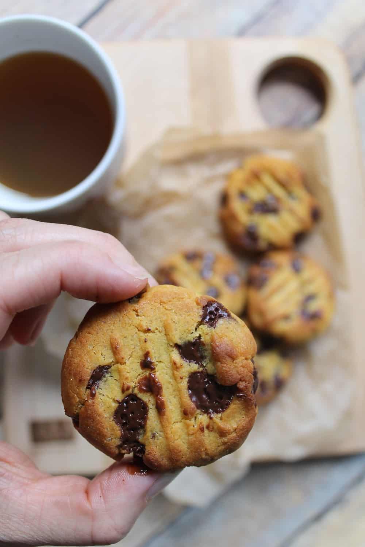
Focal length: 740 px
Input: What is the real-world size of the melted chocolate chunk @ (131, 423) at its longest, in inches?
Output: approximately 0.8 inches
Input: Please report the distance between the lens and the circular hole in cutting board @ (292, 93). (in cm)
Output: approximately 39.2 centimetres
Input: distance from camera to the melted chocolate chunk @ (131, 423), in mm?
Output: approximately 255 millimetres
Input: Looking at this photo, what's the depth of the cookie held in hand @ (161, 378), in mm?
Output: approximately 254 millimetres
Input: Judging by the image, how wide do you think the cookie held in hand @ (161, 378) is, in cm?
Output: approximately 6.3 centimetres
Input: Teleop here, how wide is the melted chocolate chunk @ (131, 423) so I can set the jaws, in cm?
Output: approximately 1.0 centimetres
